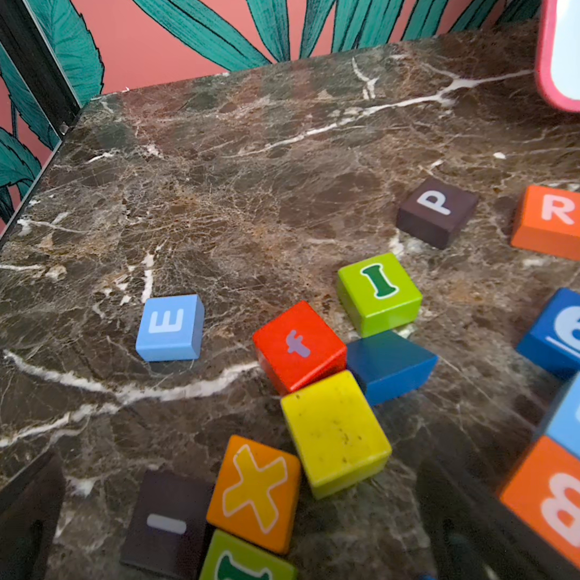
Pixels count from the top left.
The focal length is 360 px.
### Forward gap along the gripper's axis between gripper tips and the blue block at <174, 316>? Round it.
9 centimeters.

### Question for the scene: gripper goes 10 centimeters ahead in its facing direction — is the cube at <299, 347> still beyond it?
No

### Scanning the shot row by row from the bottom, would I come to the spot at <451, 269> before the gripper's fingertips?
No.

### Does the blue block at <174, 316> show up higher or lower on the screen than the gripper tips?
The blue block at <174, 316> is higher in the photo.

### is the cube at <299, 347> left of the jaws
No

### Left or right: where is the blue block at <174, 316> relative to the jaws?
The blue block at <174, 316>? left.

